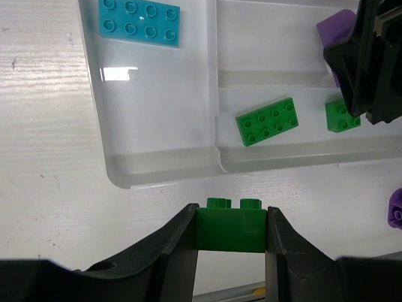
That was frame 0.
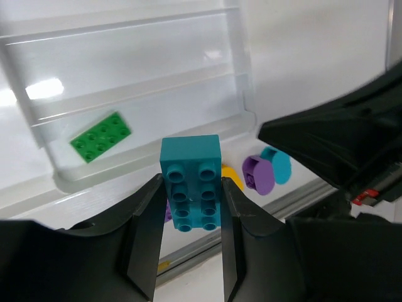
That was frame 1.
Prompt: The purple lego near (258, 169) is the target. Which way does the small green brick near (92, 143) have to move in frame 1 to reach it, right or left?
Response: right

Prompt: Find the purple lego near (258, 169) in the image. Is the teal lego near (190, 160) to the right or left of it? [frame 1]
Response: left

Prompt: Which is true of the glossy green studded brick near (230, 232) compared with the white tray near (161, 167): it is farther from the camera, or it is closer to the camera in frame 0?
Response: closer

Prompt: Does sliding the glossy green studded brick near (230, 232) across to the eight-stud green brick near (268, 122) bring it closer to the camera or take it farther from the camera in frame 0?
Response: farther

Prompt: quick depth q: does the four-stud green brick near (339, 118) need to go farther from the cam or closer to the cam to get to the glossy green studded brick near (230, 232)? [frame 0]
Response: closer

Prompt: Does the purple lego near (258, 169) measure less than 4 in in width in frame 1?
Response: Yes.

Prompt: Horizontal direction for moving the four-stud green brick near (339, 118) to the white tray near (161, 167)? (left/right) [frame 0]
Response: left

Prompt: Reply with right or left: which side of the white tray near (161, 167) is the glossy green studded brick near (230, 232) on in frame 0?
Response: right

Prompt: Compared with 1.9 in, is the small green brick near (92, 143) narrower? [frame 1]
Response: Yes.

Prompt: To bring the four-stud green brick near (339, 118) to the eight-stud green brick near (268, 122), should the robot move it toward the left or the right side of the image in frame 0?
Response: left

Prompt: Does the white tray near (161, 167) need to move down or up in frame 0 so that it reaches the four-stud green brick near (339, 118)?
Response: up

